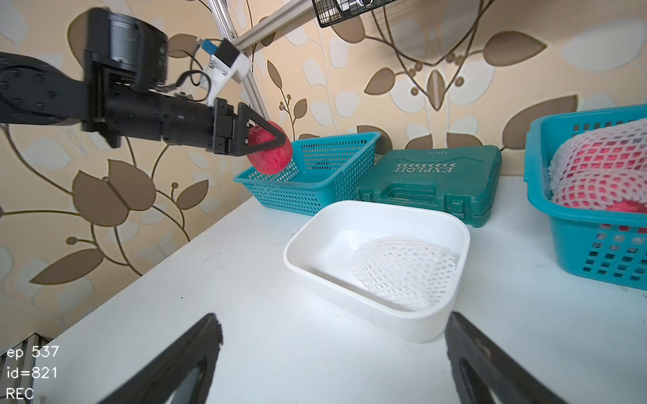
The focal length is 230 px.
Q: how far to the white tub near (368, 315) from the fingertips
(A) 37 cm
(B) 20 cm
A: (B) 20 cm
